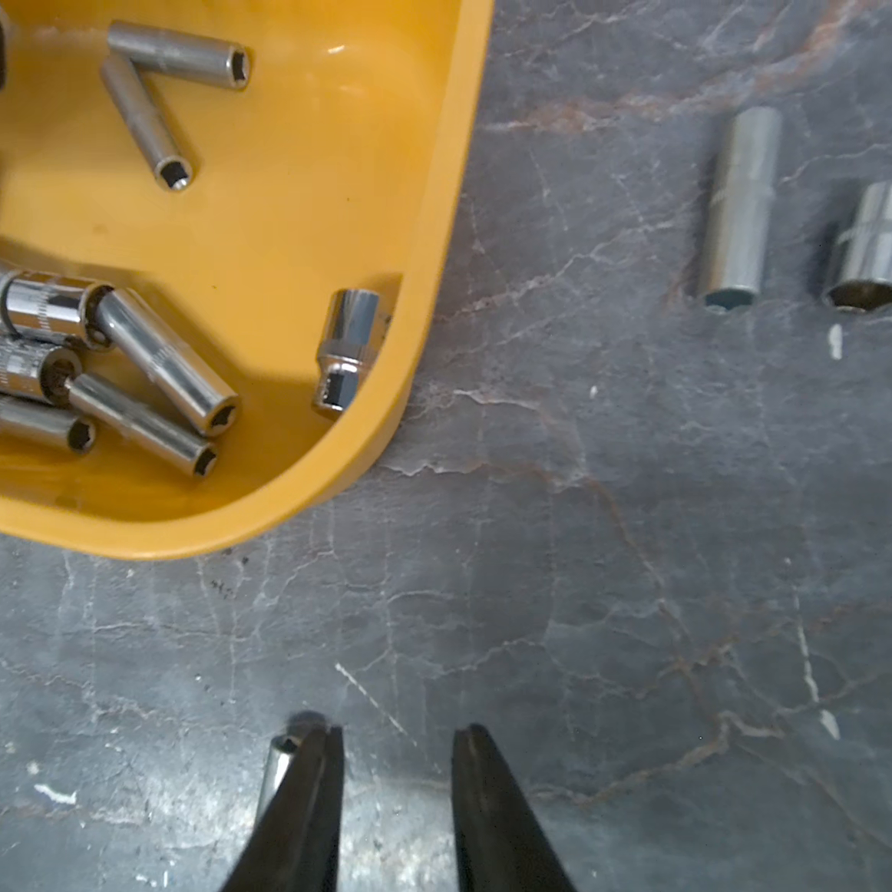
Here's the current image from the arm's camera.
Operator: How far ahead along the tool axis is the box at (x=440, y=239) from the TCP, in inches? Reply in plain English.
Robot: The gripper's remaining advance to be level with the box at (x=440, y=239) is 1.2 in.
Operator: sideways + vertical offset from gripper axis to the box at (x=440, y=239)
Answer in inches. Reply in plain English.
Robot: The alignment correction needed for the box at (x=440, y=239) in the tool frame is 0.3 in to the right and 3.2 in up.
